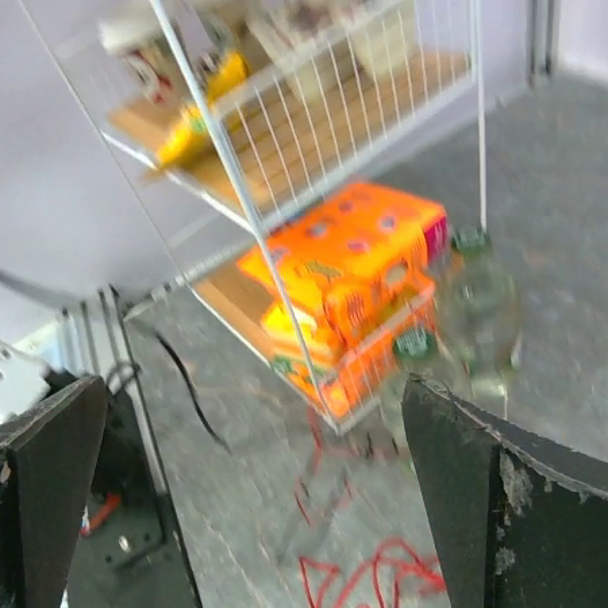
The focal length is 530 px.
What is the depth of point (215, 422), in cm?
54.8
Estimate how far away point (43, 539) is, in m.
0.107
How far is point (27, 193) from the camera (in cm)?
63.7
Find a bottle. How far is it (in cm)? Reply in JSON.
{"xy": [476, 291], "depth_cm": 37.4}
